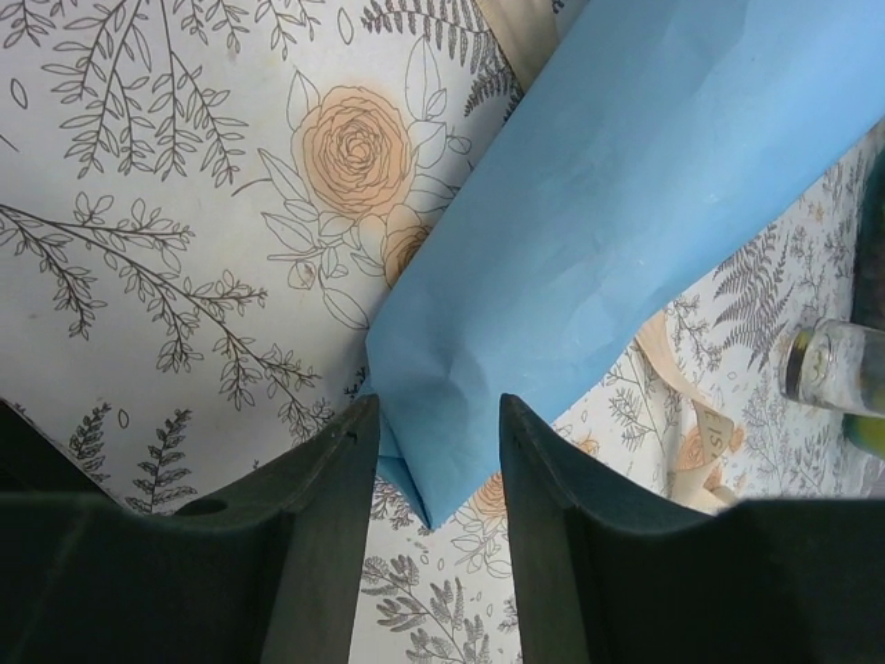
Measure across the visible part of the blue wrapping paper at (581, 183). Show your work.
Actual span ≈ 8.1 cm
Edge pixels: (516, 113), (680, 291)
Span in pixels = √((680 - 516)² + (291 - 113)²) = 242 px
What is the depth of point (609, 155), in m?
0.165
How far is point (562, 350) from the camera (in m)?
0.170
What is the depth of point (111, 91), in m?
0.128
